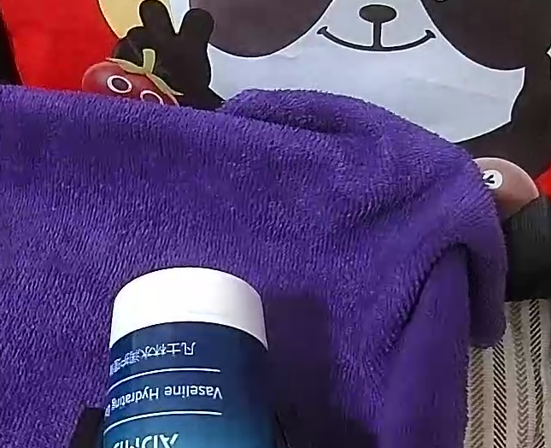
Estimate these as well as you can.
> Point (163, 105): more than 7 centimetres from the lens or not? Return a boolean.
true
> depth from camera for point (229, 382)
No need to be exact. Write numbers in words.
nine centimetres
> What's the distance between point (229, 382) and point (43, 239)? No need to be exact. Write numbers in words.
eight centimetres
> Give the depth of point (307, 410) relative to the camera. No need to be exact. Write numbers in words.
twelve centimetres
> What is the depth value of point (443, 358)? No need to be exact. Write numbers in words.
eleven centimetres
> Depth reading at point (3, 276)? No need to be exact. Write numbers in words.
fourteen centimetres
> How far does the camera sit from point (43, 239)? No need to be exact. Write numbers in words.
fourteen centimetres
